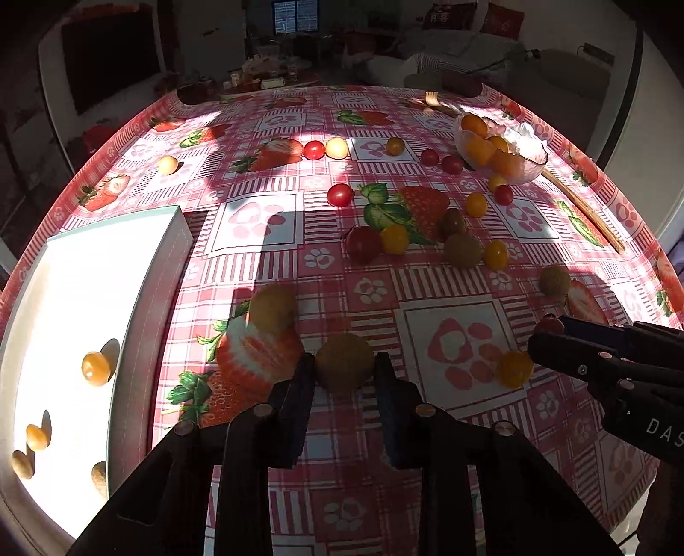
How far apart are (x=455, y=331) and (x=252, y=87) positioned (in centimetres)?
182.1

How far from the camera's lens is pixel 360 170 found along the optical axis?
0.24 meters

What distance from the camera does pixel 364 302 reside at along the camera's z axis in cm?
15.3

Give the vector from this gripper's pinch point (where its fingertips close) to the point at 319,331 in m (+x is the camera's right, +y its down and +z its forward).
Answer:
(-0.013, -0.014, 0.011)

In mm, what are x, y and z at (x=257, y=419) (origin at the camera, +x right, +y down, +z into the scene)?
(-26, 38, 70)

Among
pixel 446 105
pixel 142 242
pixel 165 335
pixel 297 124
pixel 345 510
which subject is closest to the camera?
pixel 345 510

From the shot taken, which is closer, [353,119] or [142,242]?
[142,242]

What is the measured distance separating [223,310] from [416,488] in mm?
143

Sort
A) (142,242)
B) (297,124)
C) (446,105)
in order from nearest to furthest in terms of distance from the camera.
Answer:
1. (142,242)
2. (297,124)
3. (446,105)

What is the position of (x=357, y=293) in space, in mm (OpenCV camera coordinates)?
(8, 0, 156)

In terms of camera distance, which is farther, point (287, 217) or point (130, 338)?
point (287, 217)

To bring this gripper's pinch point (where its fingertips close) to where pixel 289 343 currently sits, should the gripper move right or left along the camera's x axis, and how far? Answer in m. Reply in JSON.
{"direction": "left", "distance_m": 0.029}

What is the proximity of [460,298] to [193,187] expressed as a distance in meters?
0.26

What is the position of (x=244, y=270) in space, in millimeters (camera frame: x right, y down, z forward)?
(-65, -14, 164)

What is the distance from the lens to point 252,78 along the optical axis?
4.215 ft

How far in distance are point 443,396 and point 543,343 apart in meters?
0.06

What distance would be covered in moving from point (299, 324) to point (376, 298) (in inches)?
1.87

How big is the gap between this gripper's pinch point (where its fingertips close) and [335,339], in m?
0.02

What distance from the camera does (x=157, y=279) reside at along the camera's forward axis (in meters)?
0.13

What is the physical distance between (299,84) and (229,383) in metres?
1.85

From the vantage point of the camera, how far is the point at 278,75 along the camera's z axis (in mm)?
1292

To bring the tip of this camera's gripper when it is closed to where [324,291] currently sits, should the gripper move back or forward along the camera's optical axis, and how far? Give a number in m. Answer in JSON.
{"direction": "forward", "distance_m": 0.026}

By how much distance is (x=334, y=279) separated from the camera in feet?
0.53

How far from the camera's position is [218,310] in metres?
0.15

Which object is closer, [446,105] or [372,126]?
[372,126]

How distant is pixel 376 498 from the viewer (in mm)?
93

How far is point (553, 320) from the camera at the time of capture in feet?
0.37
